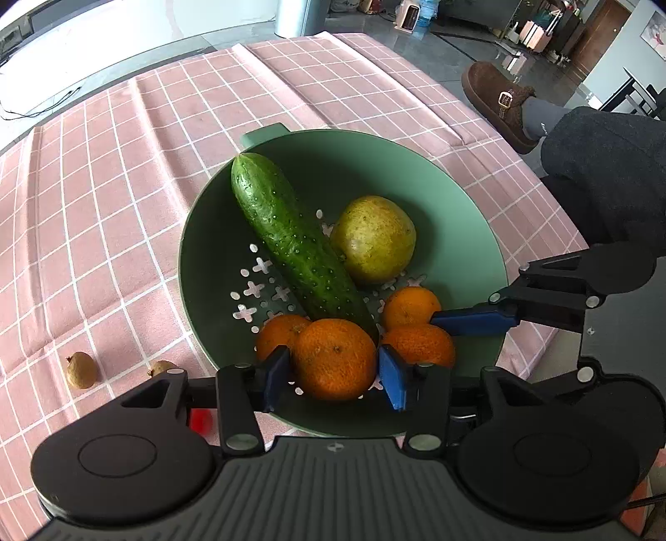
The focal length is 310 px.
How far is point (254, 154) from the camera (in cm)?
16.9
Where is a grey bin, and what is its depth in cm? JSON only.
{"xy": [299, 17], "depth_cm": 104.7}
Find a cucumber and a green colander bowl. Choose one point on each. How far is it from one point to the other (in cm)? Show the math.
Cucumber: at (304, 256), depth ≈ 17.8 cm
Green colander bowl: at (232, 288), depth ≈ 20.8 cm
Difference in the image plane ≈ 5.7 cm
Depth difference = 20.8 - 17.8 = 3.0 cm
Total distance = sqrt(difference in the image plane^2 + depth difference^2) = sqrt(5.7^2 + 3.0^2) = 6.4 cm
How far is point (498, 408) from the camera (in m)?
0.066
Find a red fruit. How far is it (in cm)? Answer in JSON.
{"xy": [200, 418], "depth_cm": 16.5}
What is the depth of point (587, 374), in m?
0.084
